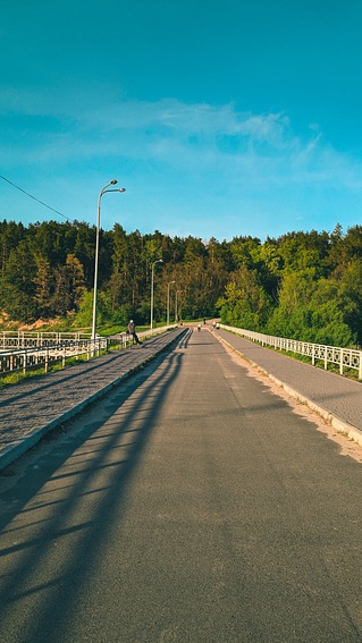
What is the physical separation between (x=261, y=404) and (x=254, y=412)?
1.20 meters

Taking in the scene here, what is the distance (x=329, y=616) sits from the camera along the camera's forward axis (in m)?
3.12

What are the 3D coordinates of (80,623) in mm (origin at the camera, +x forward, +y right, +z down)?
(3048, -619, 1853)

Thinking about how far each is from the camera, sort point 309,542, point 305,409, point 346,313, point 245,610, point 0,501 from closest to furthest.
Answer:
point 245,610
point 309,542
point 0,501
point 305,409
point 346,313

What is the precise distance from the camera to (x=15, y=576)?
3633 mm

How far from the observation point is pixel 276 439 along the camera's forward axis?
8127 mm

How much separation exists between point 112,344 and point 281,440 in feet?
97.3

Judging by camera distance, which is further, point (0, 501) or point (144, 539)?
point (0, 501)

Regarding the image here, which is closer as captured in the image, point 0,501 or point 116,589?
point 116,589

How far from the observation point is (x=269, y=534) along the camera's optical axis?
435 cm

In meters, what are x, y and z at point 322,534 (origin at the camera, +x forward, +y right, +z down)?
(4.37, 1.26, 1.90)

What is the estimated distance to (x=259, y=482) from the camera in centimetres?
584

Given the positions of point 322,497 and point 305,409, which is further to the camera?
point 305,409

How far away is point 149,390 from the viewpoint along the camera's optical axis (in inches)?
551

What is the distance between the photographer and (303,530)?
4.46m

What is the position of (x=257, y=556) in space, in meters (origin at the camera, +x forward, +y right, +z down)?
(3.94, 0.61, 1.88)

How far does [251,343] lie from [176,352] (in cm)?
1328

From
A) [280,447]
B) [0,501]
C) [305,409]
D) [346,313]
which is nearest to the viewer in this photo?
[0,501]

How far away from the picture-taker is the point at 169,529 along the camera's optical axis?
4463mm

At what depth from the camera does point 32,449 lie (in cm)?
735

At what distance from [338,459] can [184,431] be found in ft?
9.12

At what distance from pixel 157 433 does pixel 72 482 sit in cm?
275

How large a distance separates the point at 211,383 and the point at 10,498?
427 inches
